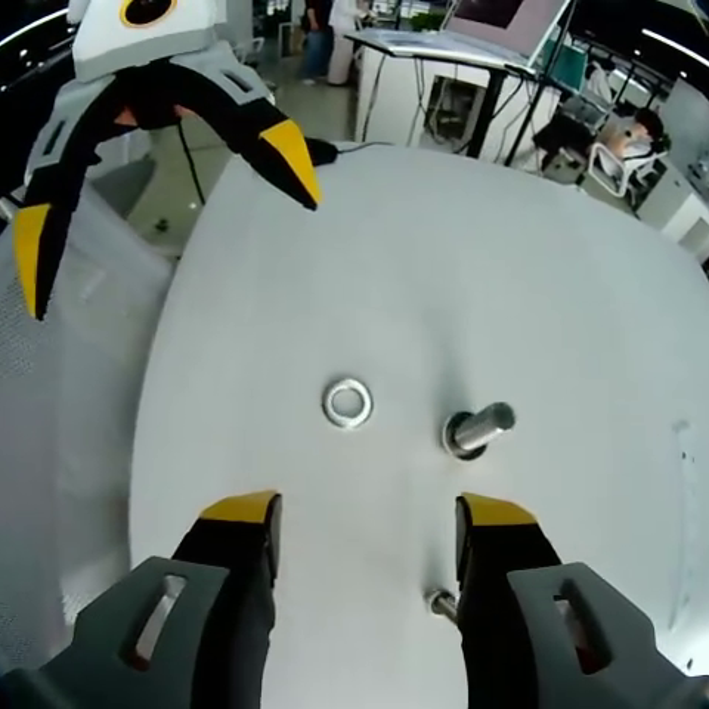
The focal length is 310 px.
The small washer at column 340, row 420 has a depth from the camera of 8 inches.
